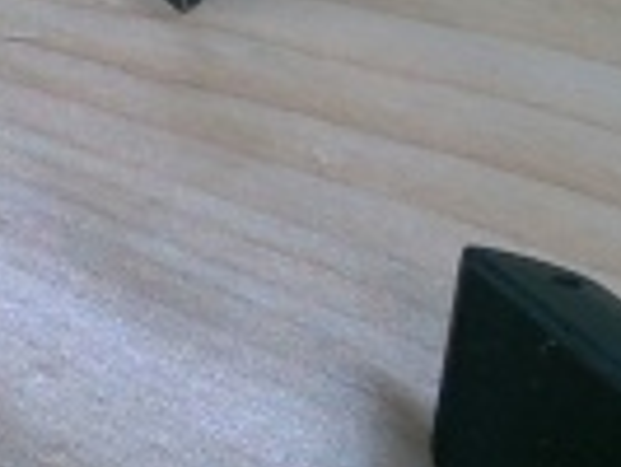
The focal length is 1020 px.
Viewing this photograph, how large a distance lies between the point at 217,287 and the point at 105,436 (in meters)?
0.022

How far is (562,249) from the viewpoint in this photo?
0.128m

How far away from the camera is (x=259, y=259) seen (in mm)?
119

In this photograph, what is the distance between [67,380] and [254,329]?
2.2 cm

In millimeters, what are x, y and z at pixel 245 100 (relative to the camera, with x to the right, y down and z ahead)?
(-9, -17, 131)

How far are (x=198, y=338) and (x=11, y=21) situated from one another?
0.051 m

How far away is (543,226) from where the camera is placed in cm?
13.0

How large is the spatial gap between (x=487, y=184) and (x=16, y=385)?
6.2 cm

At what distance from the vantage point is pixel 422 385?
0.115m

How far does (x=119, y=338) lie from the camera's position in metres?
0.110

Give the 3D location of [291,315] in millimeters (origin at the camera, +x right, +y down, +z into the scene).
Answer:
(-3, 9, 116)

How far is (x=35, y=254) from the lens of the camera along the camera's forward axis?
0.371 feet

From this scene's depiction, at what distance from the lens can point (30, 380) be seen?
0.105 metres

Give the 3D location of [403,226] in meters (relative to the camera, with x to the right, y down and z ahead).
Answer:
(0.010, -0.001, 0.126)

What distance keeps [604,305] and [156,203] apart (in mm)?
53

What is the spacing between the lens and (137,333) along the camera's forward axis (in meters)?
0.111

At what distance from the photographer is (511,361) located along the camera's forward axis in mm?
87
